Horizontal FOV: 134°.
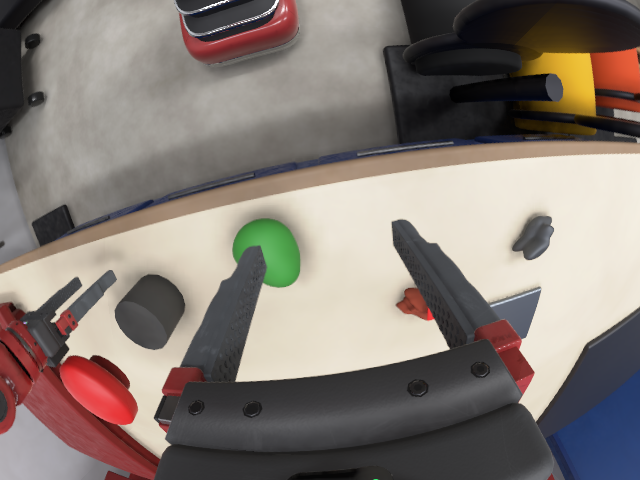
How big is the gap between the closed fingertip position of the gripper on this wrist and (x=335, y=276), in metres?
0.20

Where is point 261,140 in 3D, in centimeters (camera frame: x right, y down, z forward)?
(-25.6, -43.5, 112.7)

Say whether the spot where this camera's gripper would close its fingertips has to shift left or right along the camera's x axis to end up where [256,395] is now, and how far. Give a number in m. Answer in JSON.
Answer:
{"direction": "left", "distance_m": 0.020}

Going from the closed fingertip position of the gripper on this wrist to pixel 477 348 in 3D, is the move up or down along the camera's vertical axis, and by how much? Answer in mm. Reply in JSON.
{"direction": "down", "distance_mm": 23}

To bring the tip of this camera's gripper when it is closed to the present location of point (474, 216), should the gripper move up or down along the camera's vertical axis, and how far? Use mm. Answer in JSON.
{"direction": "up", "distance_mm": 35}

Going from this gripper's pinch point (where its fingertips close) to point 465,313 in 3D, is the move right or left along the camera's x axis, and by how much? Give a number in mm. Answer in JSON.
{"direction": "right", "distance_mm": 43}

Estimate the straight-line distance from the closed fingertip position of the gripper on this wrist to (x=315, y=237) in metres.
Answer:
0.17

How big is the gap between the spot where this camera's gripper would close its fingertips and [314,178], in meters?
0.16

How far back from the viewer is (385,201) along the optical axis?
320mm

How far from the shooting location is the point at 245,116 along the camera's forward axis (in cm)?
108.0

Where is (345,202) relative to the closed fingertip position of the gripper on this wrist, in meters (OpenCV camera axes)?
(0.026, -0.047, 0.152)

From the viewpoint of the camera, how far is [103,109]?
3.285 feet

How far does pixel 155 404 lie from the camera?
1.708 feet

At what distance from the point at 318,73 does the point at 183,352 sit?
43.54 inches

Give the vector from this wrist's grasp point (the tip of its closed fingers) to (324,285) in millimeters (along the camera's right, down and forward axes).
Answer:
(2, 58, 200)

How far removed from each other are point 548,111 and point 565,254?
0.79 meters

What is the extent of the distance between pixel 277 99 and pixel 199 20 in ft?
1.58

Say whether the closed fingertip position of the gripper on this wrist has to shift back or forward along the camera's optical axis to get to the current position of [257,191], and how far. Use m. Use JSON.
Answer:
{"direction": "forward", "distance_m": 0.147}

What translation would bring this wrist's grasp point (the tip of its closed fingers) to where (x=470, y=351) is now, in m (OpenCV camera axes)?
(0.031, 0.023, -0.113)

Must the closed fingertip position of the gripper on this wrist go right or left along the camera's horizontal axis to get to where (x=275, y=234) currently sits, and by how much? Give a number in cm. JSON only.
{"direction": "left", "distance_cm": 5.1}
